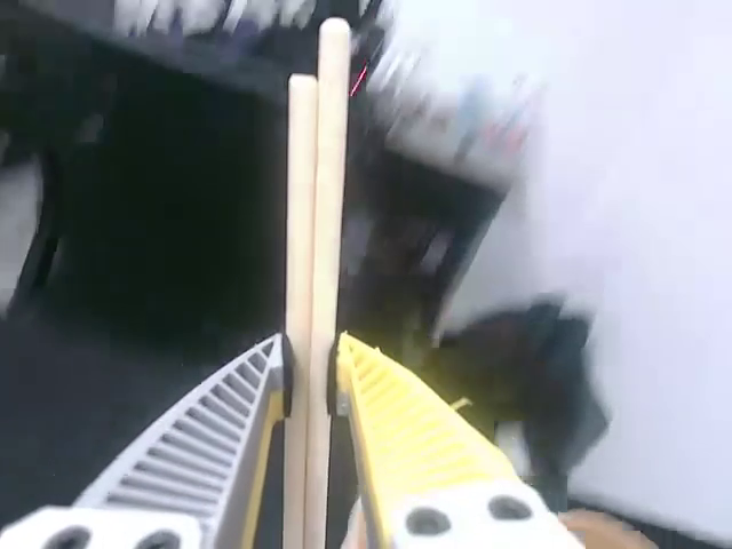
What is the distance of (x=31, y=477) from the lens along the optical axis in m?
0.40

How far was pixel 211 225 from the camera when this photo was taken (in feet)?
2.08

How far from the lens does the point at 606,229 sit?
76.3cm

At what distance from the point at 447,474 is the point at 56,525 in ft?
0.19

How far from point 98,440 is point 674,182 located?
75.0 centimetres

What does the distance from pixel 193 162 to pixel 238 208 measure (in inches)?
3.01

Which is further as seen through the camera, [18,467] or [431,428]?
[18,467]

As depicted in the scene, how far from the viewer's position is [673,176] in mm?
708

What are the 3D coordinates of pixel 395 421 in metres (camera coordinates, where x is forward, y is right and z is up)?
(0.098, 0.008, -0.029)

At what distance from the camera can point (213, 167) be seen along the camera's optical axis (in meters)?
0.63

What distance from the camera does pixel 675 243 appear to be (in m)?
0.71

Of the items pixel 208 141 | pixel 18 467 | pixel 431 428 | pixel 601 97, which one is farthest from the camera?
pixel 601 97

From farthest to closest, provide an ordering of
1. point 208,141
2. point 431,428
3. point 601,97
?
point 601,97 → point 208,141 → point 431,428

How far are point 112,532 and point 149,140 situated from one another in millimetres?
634

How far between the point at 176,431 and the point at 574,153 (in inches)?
31.76

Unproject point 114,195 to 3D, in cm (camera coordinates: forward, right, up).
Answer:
(63.6, -28.9, 8.8)

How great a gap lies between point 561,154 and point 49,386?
729 mm

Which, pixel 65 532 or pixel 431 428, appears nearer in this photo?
pixel 65 532

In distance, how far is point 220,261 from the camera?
25.08 inches

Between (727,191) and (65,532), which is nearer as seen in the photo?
(65,532)

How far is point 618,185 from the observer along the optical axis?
29.57 inches

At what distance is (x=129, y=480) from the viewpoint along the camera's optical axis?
8.1 centimetres

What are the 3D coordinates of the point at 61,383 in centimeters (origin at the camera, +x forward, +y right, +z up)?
(48.5, -27.0, -10.8)
